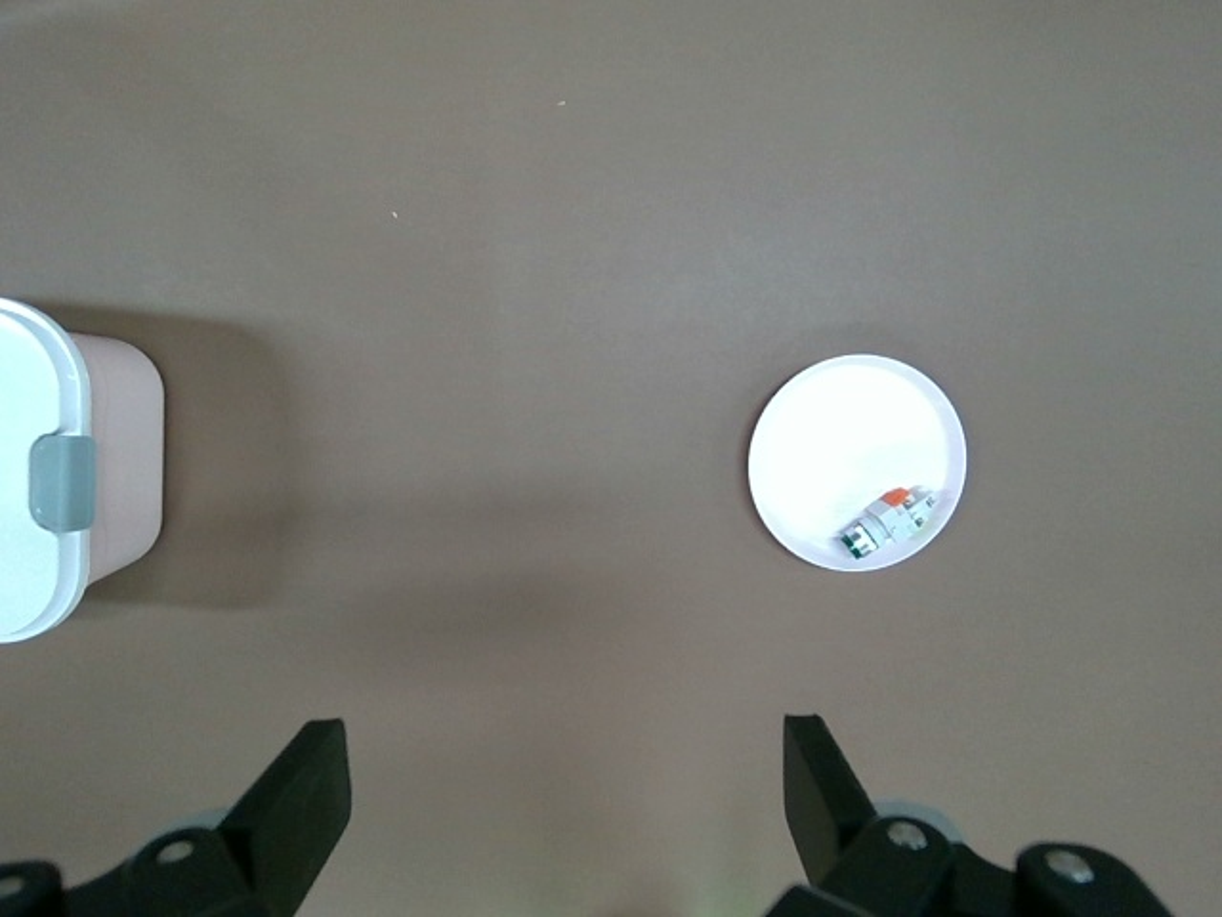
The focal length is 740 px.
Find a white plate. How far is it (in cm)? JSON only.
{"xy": [860, 425], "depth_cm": 63.4}
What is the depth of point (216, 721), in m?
0.676
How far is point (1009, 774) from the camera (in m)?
0.673
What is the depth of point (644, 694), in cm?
66.7
